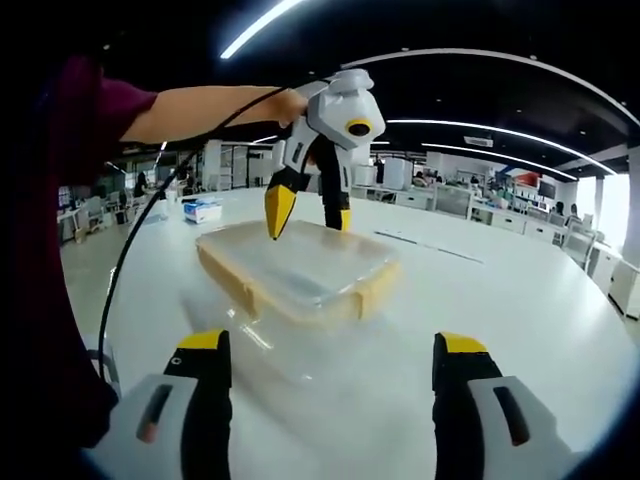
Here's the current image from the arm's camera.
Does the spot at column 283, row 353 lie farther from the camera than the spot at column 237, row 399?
Yes.
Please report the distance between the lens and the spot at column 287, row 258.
6.6 in.
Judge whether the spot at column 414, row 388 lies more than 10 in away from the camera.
No.
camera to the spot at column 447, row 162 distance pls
215.6 in.
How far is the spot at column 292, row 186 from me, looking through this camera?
7.6 in.
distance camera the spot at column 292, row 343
7.2 in.
